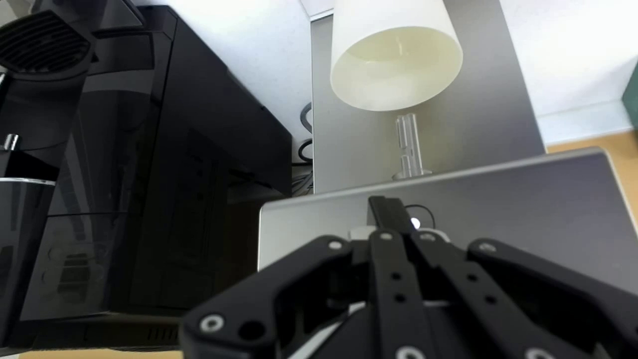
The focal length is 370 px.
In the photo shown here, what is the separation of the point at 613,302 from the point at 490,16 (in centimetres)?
28.4

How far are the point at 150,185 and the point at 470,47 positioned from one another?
0.980 feet

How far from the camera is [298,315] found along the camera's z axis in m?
0.105

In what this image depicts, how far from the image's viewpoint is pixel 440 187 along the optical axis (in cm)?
18.8

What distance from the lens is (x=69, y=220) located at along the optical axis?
0.294 meters

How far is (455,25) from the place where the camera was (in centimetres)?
32.1

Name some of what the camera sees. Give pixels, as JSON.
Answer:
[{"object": "clear spout", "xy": [410, 145]}]

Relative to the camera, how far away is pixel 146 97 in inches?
13.64

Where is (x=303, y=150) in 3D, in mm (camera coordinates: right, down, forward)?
(-30, -55, 642)

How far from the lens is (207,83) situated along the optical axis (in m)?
0.428

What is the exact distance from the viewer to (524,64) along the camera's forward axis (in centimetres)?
48.8

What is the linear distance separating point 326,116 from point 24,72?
1.184 feet

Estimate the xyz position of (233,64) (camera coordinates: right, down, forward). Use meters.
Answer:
(-0.113, -0.151, 0.471)

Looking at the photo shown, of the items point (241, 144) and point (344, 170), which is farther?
point (241, 144)

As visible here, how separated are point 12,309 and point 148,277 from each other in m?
0.101

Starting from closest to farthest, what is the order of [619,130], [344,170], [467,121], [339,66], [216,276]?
[339,66]
[467,121]
[344,170]
[216,276]
[619,130]

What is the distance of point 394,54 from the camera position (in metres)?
0.276

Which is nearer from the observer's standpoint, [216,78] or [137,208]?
[137,208]
